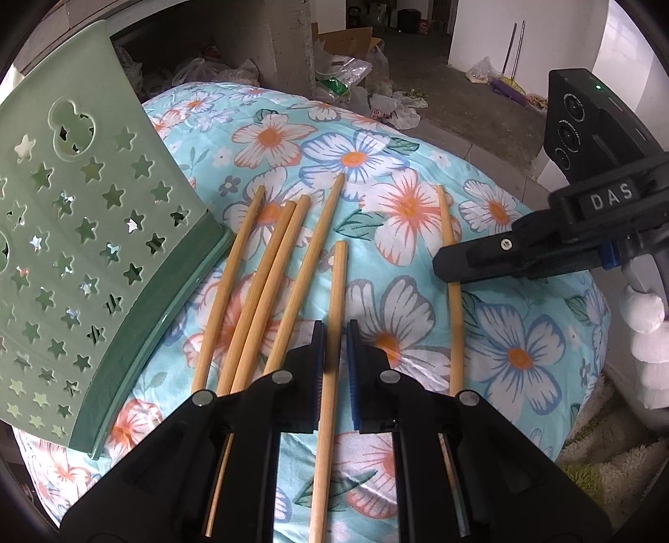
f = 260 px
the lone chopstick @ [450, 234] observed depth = 142 mm
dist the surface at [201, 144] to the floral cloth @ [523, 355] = 272 mm
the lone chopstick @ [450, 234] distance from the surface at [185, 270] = 149 mm
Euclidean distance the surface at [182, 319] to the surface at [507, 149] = 1504 mm
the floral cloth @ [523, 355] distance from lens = 105 mm
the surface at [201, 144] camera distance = 178 mm
